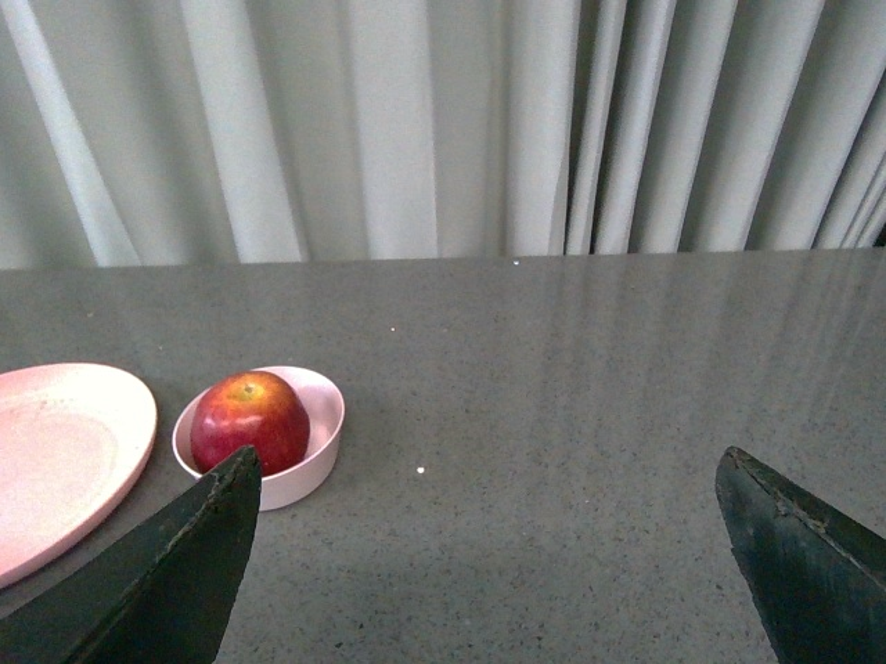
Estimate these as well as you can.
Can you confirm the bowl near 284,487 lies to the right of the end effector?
no
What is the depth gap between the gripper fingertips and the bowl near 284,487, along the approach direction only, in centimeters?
18.2cm
